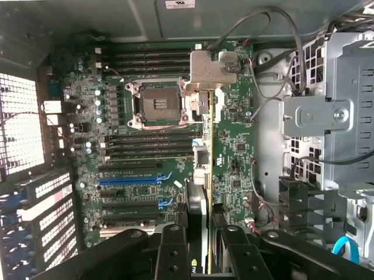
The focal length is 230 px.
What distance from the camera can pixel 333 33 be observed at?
272 millimetres

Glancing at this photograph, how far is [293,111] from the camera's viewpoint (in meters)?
0.28

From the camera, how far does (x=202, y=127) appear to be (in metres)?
0.35

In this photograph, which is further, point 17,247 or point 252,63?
point 252,63

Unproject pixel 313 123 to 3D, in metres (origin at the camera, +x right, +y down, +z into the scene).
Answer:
(0.154, -0.024, 0.279)

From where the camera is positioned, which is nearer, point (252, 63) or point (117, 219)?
point (252, 63)

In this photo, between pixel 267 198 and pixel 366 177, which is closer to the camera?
pixel 366 177

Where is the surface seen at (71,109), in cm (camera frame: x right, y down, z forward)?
(-17.3, -5.1, 34.7)

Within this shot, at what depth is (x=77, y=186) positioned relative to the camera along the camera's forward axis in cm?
36.2

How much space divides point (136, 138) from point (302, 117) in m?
0.23

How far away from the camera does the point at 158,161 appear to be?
14.14 inches

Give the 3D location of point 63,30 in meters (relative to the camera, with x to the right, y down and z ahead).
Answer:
(-0.156, -0.143, 0.288)

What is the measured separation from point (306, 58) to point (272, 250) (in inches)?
11.88

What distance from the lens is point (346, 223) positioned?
29.5 centimetres

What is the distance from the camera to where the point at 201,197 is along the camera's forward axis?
145 mm

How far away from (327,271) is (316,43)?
0.30 metres

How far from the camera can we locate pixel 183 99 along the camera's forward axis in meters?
0.34

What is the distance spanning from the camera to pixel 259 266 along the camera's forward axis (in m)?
0.08

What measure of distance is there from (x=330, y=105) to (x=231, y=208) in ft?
0.67

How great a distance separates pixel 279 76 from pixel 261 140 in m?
0.10

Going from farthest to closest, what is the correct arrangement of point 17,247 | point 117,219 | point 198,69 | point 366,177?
point 117,219
point 366,177
point 17,247
point 198,69

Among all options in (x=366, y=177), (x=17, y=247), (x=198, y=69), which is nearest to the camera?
(x=198, y=69)

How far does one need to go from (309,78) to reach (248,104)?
8.9 cm
